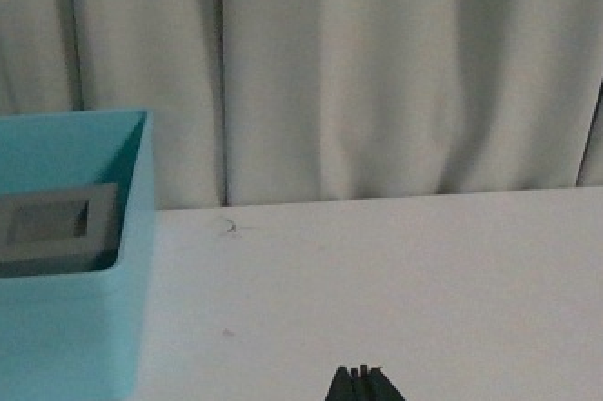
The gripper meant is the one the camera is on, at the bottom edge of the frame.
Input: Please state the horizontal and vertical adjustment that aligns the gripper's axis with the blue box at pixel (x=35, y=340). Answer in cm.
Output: Aligning the claw with the blue box at pixel (x=35, y=340) in gripper coordinates takes 14.1 centimetres left and 19.0 centimetres down.
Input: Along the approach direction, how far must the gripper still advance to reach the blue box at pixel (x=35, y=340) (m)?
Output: The fingertips would draw even with the blue box at pixel (x=35, y=340) after a forward move of 0.240 metres.
